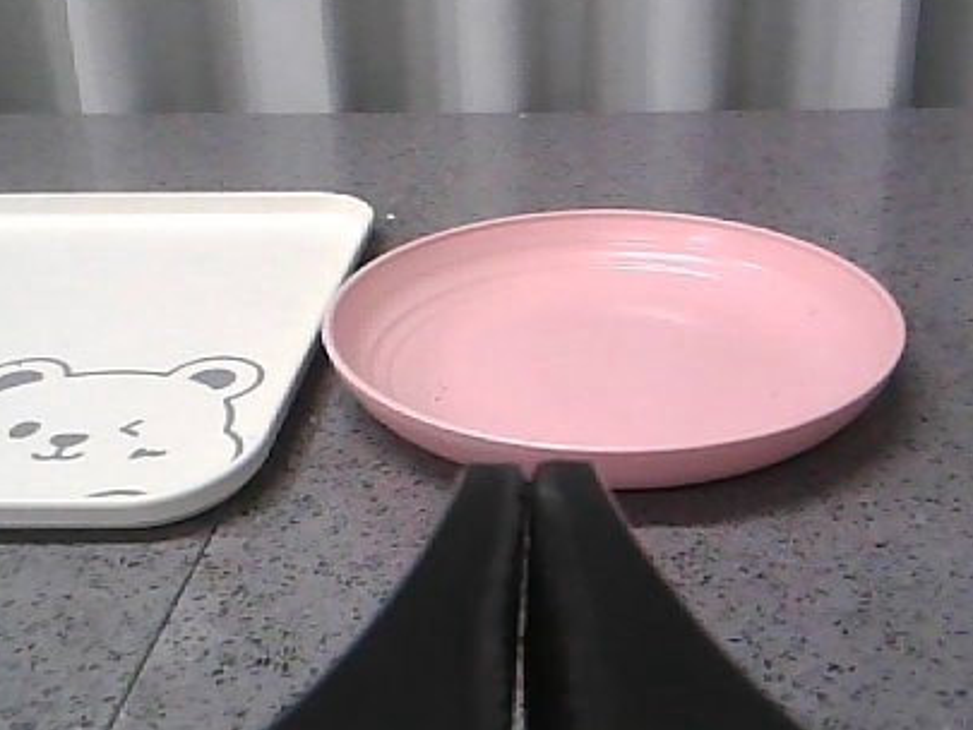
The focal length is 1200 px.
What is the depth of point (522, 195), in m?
0.62
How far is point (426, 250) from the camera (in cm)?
47.0
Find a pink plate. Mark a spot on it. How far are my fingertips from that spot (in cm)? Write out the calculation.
Where the fingertips would meet: at (531, 554), depth ≈ 12.0 cm
Pink plate: at (657, 349), depth ≈ 42.9 cm
Forward = object depth − fingertip depth = 42.9 − 12.0 = 30.9 cm
Right of the fingertips ≈ 4.5 cm
Down from the fingertips ≈ 0.4 cm
Straight-line distance = √(forward² + right² + down²) = √(30.9² + 4.5² + 0.4²) = 31.2 cm
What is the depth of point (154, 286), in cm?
49.4
